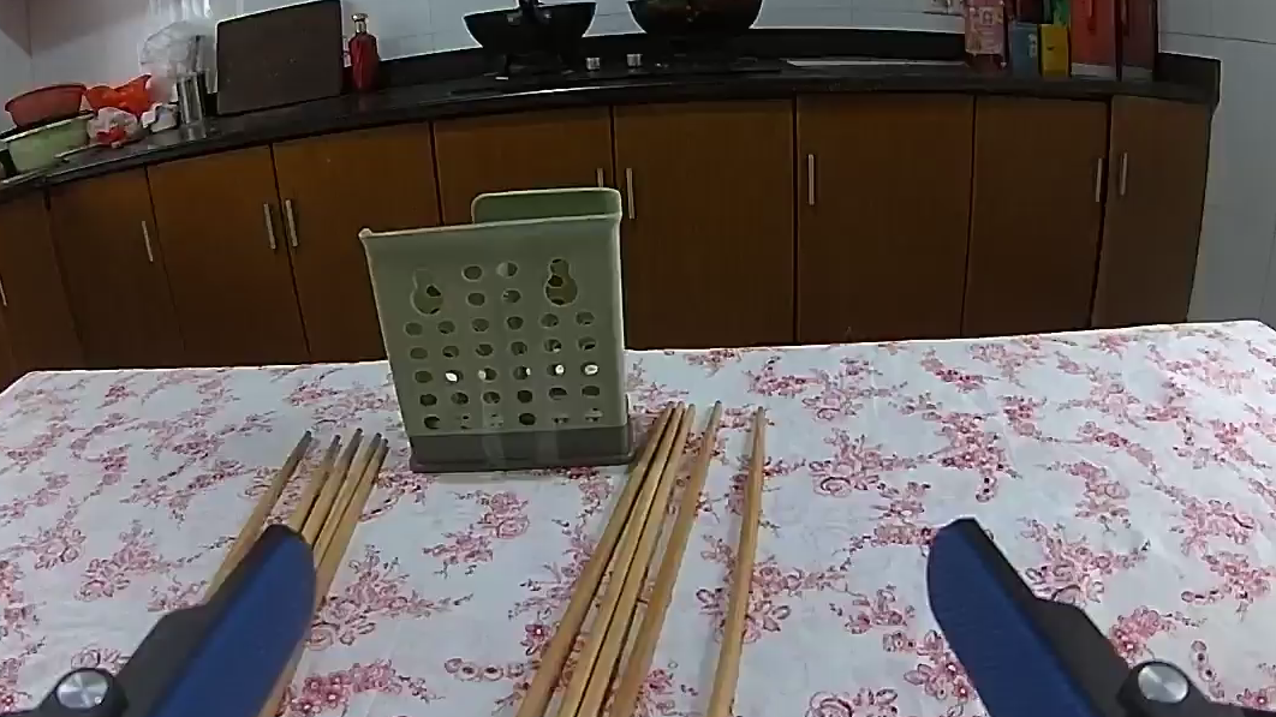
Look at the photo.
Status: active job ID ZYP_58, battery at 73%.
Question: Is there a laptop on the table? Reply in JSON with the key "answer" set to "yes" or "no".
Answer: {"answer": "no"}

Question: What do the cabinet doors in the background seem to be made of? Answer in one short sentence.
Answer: The cabinet doors seem to be made of wood.

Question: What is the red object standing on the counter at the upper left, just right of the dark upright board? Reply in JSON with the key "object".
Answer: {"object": "bottle"}

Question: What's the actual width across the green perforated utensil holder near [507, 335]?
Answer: It measures about 13.0cm.

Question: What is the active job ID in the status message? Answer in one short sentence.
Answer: The active job ID is ZYP_58.

